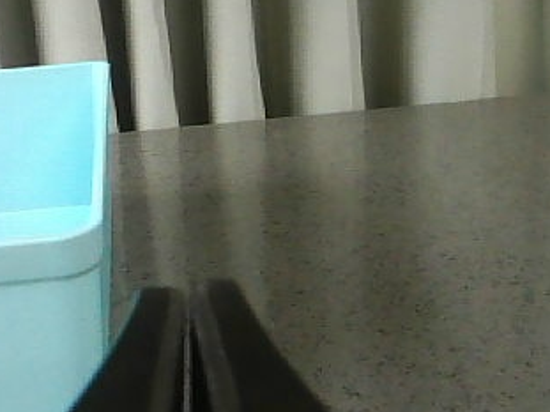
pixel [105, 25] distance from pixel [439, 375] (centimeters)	49.5
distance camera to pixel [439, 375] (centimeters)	38.4
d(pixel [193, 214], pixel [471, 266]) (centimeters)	18.7
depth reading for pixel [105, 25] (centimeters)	76.1
